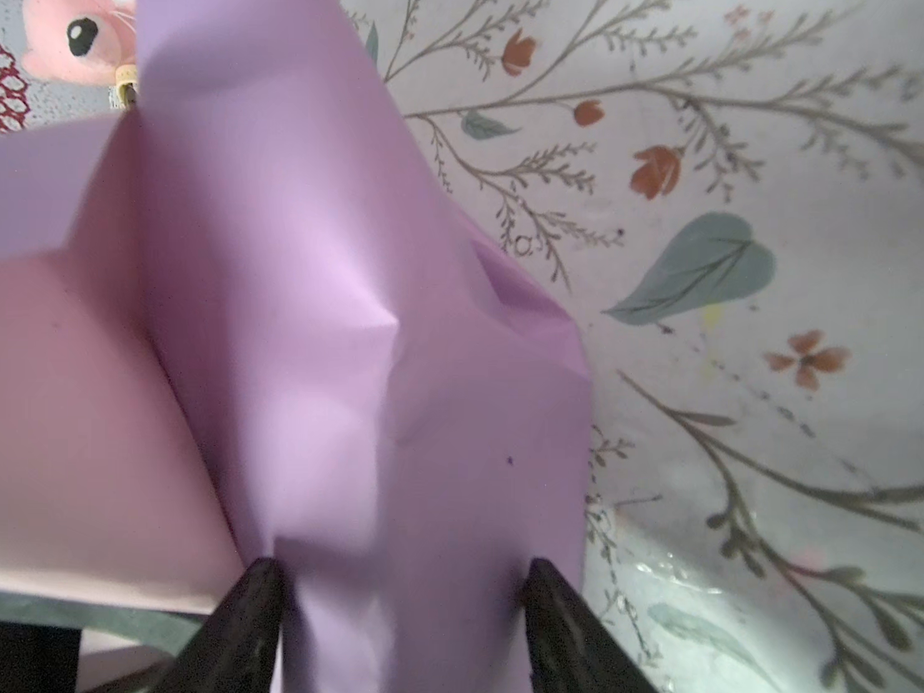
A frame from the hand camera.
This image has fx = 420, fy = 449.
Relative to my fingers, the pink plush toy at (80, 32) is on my left.
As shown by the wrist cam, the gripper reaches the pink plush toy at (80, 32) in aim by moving up.
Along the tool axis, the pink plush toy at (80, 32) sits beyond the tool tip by thirteen inches.
